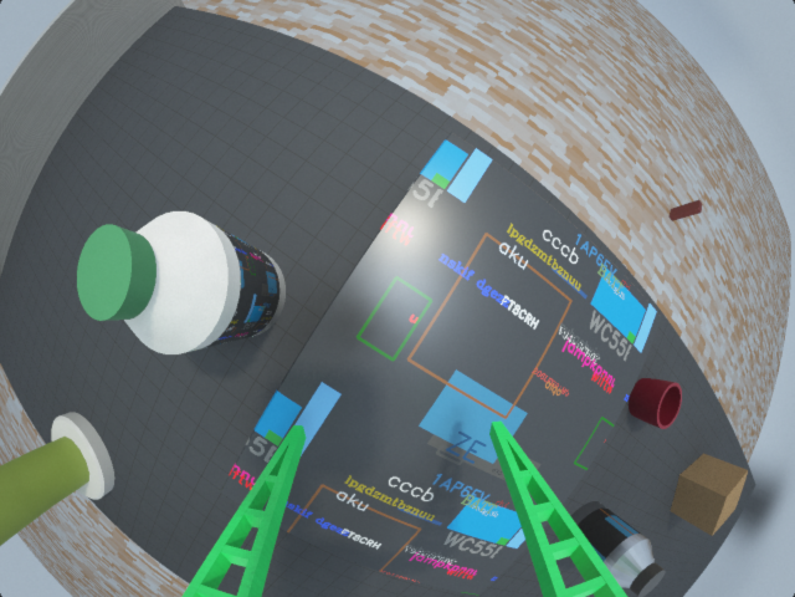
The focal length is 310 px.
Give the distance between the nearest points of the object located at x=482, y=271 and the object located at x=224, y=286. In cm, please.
3.1
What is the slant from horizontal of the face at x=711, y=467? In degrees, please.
90
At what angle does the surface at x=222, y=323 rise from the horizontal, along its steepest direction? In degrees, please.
89
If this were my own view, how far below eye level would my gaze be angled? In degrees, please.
84
